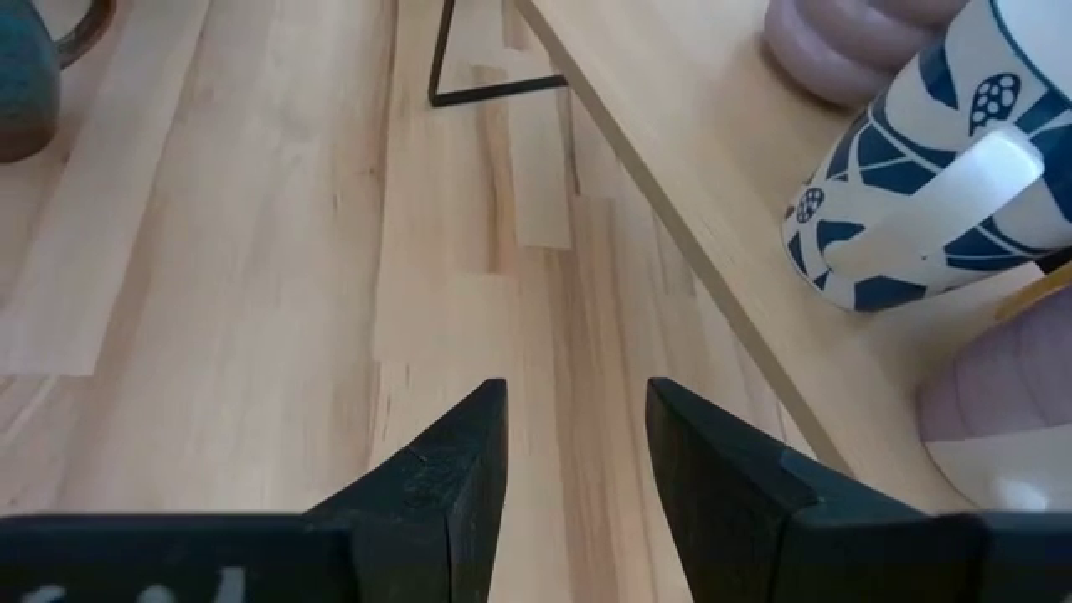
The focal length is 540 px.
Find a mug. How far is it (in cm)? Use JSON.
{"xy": [932, 206], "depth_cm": 15.4}
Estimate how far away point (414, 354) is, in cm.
33.1
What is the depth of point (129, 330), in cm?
29.1
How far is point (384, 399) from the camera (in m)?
0.31
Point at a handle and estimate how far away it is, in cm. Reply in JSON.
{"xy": [999, 166], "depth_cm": 14.6}
